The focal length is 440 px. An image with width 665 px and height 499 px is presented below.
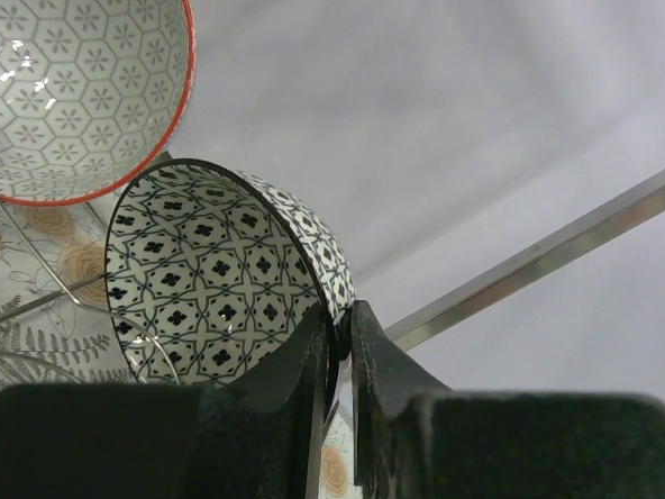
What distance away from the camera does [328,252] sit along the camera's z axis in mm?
141

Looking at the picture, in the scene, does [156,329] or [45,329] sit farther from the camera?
[45,329]

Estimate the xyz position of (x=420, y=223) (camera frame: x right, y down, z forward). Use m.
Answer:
(0.071, -0.021, 0.354)

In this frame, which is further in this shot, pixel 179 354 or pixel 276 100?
pixel 276 100

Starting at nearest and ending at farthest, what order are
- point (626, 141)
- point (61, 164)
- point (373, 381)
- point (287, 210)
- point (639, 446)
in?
1. point (639, 446)
2. point (373, 381)
3. point (287, 210)
4. point (61, 164)
5. point (626, 141)

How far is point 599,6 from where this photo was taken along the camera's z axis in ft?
0.933

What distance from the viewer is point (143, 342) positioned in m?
0.180

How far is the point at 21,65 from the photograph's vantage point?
7.76 inches

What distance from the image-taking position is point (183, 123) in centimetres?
36.8

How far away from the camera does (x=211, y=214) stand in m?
0.175

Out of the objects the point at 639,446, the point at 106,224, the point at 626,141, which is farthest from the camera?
the point at 626,141

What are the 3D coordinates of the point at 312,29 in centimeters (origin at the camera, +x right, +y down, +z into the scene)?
(-1.4, -16.2, 32.5)

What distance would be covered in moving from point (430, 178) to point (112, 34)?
0.230 meters

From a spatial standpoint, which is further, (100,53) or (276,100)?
(276,100)

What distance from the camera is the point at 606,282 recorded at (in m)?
0.334

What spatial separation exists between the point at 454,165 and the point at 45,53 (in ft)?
0.861

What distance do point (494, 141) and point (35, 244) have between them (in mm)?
300

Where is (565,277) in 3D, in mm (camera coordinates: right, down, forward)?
(183, 22, 340)

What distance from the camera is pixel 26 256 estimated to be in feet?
0.705

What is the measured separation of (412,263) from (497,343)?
99mm

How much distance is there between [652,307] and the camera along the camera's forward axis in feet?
1.091

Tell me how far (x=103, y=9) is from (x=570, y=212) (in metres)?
0.322
